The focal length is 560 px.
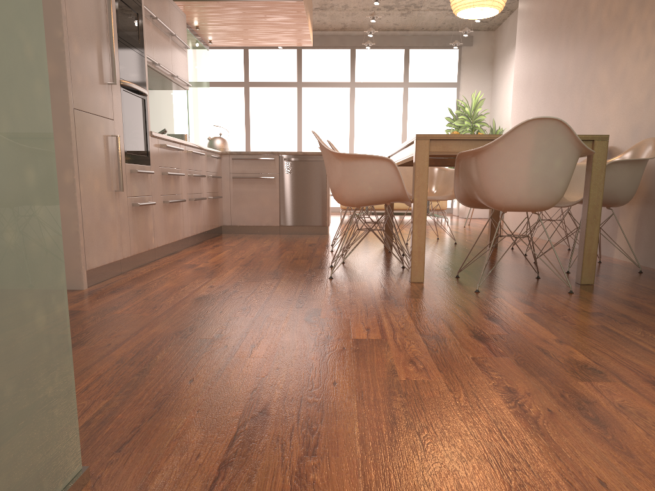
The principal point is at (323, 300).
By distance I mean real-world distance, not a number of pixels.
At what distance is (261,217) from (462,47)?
6678 millimetres

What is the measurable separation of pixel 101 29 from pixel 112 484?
113 inches

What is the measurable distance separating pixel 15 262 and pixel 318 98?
10.8 metres

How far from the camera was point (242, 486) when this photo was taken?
1.02 meters

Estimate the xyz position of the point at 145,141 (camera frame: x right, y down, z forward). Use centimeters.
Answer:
(-120, -107, 381)

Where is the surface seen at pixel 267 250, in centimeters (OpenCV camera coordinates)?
(-47, -42, 476)

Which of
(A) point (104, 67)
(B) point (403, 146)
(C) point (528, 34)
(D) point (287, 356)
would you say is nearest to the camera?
(D) point (287, 356)

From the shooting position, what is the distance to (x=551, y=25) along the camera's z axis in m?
5.75

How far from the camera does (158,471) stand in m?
1.07

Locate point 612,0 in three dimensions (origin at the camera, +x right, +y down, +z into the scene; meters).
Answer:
(2.28, -2.36, 4.46)

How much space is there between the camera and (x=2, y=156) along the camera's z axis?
775 millimetres

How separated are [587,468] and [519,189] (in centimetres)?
199

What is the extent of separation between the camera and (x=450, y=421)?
1.31 meters

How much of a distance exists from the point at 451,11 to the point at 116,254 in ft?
27.3

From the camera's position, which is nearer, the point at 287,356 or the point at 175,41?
the point at 287,356

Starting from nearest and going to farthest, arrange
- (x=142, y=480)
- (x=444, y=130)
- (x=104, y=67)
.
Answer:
(x=142, y=480)
(x=104, y=67)
(x=444, y=130)

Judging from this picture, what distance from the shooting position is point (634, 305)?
2.62 metres

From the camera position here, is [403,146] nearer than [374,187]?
No

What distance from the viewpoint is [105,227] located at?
10.4 ft

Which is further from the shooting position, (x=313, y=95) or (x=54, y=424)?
(x=313, y=95)

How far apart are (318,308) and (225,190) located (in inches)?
161

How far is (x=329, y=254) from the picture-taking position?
452 cm

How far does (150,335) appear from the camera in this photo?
2.04 m
